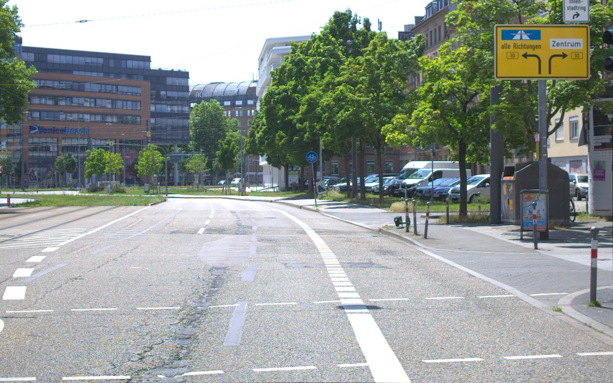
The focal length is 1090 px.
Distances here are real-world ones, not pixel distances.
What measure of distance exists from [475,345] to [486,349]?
240mm

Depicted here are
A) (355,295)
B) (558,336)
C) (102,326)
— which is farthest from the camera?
(355,295)

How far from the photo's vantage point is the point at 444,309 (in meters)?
12.5

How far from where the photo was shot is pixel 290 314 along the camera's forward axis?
12.0 metres

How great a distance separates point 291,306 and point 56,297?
309cm

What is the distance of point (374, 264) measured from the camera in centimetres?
1933

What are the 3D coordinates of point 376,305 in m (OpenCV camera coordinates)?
(0.85, 1.38, 12.91)

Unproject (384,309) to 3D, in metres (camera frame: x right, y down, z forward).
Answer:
(0.92, 1.38, 12.54)

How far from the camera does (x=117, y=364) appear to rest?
29.4 ft

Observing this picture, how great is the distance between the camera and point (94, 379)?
27.3 feet

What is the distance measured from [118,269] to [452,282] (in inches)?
221

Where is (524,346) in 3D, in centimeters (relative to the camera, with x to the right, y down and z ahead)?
(198, 142, 986)

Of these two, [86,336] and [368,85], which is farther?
[368,85]

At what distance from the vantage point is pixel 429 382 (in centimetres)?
810

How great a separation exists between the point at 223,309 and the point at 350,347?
117 inches

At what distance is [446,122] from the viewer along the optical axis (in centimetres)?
3326

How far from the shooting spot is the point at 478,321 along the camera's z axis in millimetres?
11589

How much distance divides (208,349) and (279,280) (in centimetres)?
621

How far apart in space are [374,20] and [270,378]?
60275 mm

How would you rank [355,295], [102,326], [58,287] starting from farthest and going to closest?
[58,287]
[355,295]
[102,326]

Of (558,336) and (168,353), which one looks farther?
(558,336)

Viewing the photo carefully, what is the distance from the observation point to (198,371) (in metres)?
8.72

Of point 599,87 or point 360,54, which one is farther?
point 360,54
